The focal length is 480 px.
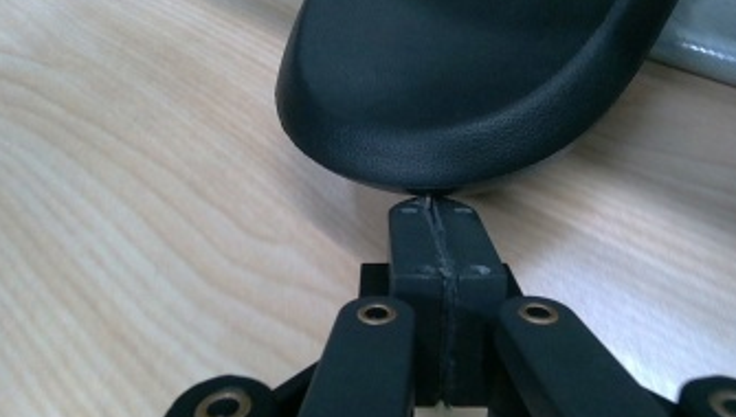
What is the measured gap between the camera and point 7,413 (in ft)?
0.479

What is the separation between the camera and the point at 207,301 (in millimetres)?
143

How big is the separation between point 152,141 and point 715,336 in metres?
0.184

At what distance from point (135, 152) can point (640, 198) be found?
0.170 metres

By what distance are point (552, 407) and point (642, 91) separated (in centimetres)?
11.2

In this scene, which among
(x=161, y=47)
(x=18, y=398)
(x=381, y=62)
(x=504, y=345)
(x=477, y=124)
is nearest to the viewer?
(x=504, y=345)

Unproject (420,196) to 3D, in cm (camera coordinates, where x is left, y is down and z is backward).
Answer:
(-1.2, -0.3, -10.4)

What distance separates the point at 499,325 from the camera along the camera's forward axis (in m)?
0.069

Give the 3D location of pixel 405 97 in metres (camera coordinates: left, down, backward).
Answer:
(-0.008, -0.024, -0.104)

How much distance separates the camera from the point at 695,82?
128 millimetres

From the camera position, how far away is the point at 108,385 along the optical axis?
0.140 m

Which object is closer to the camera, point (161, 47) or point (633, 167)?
point (633, 167)

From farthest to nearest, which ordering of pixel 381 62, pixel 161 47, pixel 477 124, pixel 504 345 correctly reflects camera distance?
pixel 161 47, pixel 381 62, pixel 477 124, pixel 504 345

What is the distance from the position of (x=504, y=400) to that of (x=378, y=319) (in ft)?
0.074

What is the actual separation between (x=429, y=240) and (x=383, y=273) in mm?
12

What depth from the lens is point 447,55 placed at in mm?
109

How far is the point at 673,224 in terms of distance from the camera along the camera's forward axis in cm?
11.3

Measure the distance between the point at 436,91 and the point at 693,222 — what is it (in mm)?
71

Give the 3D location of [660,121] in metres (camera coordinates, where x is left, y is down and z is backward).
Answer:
(-0.080, -0.024, -0.126)

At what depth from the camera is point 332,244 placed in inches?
5.47

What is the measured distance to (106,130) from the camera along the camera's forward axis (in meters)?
0.193

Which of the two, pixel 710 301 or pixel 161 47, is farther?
pixel 161 47

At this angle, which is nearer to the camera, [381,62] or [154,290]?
[381,62]
